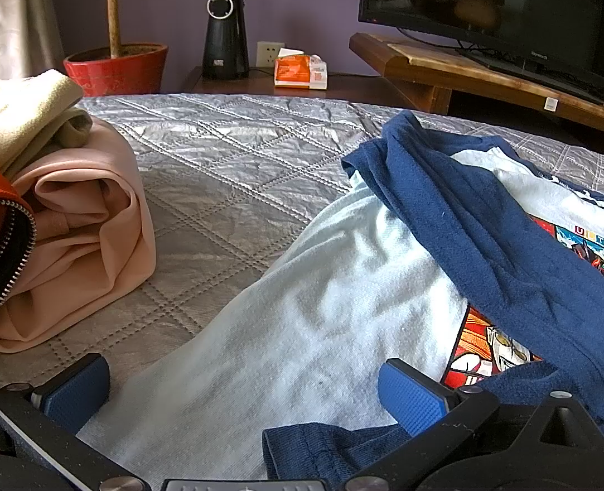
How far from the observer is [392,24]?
0.99m

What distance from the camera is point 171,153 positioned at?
26.4 cm

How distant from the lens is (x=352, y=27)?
1335 mm

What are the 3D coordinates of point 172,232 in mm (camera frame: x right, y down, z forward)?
(-68, -7, 189)

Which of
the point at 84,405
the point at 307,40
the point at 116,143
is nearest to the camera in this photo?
the point at 84,405

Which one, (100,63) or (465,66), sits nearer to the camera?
(100,63)

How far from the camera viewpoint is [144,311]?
0.476ft

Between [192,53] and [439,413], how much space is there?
5.278 ft

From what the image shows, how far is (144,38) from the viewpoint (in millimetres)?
1313

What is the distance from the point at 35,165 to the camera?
123 mm

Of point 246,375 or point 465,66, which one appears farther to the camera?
point 465,66

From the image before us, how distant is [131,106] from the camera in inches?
13.64

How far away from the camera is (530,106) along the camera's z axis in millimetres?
909

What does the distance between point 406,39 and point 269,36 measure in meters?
0.55

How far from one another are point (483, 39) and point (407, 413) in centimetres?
126.9

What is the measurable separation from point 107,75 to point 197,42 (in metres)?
0.74

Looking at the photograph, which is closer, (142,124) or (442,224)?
(442,224)

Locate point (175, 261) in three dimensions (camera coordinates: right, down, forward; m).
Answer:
(-0.060, 0.008, 0.171)

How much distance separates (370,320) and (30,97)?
184mm

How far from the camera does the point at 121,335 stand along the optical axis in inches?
5.25

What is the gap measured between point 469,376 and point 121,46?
45.77 inches

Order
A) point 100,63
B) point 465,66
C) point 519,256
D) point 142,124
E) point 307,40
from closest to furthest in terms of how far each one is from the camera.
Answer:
point 519,256, point 142,124, point 100,63, point 465,66, point 307,40

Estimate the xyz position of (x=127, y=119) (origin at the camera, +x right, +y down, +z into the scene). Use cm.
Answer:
(-16.4, -12.5, 31.8)
